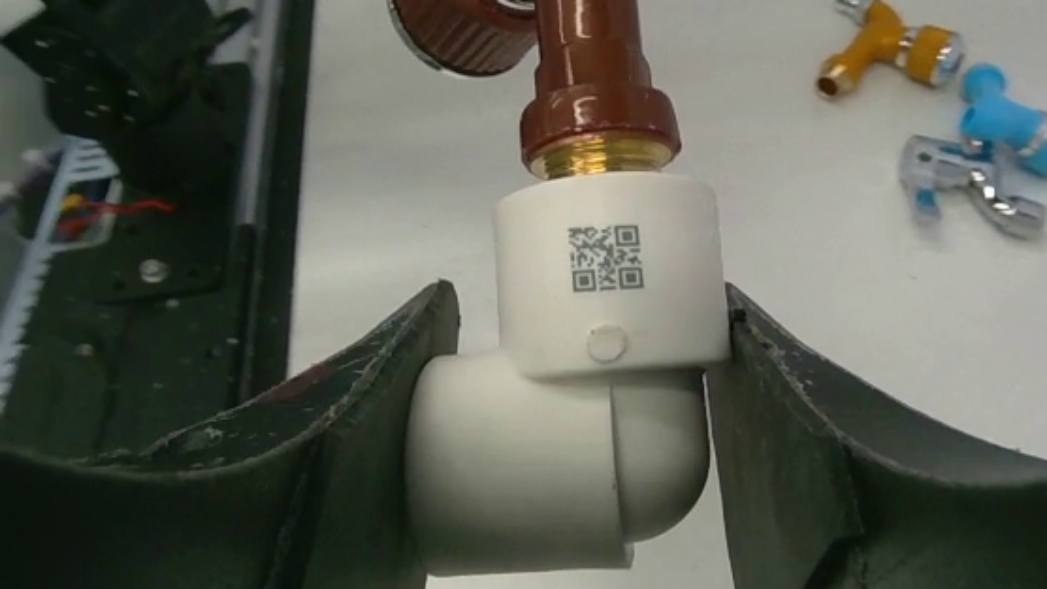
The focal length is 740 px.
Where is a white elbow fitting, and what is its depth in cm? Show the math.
Pixel: (558, 450)
Edges: (558, 182), (573, 567)
Apparent size = √((573 − 558)² + (567 − 182)²) = 385 px
True size ≈ 5.7 cm
Distance from the camera = focal length × true size / apparent size = 740 × 5.7 / 385 = 11.0 cm
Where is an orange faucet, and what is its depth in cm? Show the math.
Pixel: (927, 53)
Edges: (848, 46), (956, 73)
Apparent size = √((956 − 848)² + (73 − 46)²) = 111 px
True size ≈ 7.5 cm
Distance from the camera = focal length × true size / apparent size = 740 × 7.5 / 111 = 50.0 cm
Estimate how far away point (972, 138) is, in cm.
44.5
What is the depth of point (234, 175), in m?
0.466
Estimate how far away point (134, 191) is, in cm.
45.0
